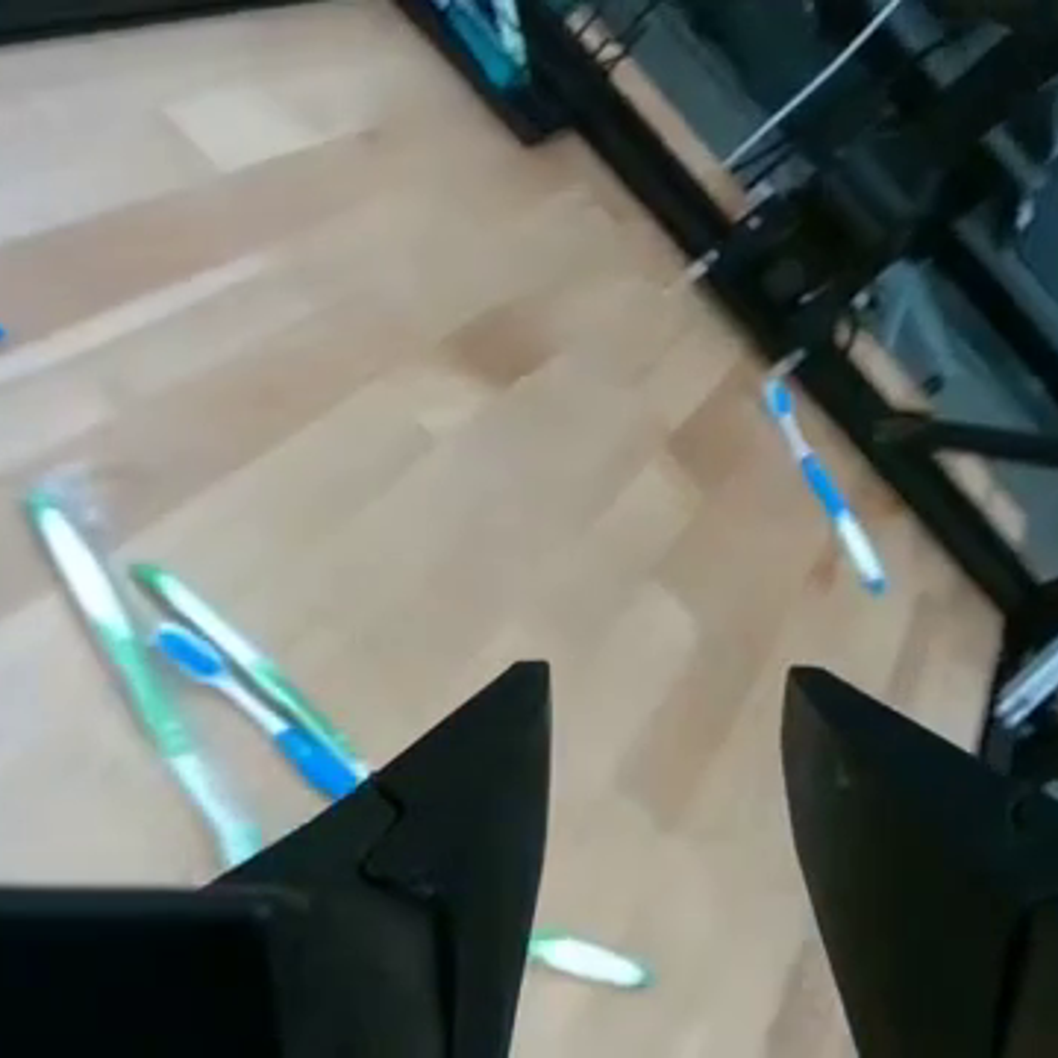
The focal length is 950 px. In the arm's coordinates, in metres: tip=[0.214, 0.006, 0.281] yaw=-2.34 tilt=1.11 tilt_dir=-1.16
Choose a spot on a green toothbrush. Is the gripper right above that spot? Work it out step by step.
Green toothbrush: at (80, 568)
Going straight down, the gripper lands at: (44, 1031)
Offset right in the picture ~ -0.036 m, ignoring height (the point only appears right of the landing spot because of the viewpoint)
Offset up in the picture ~ 0.160 m
Picture right, in the arm's axes = (cos(yaw), sin(yaw)) = (cos(-2.34), sin(-2.34)) = (-0.696, -0.718)
Picture up, in the arm's axes = (-sin(yaw), cos(yaw)) = (0.718, -0.696)
Move = offset right * picture right + offset up * picture up = -0.036 * (-0.696, -0.718) + 0.160 * (0.718, -0.696) = (0.140, -0.086) m
Target = tip + move = (0.214, 0.006) + (0.140, -0.086) = (0.354, -0.080) m
Distance to move = sqrt(0.140**2 + (-0.086)**2) = 0.164 m
Lined up (within 0.02 m)? 0.164 >= 0.02, so no
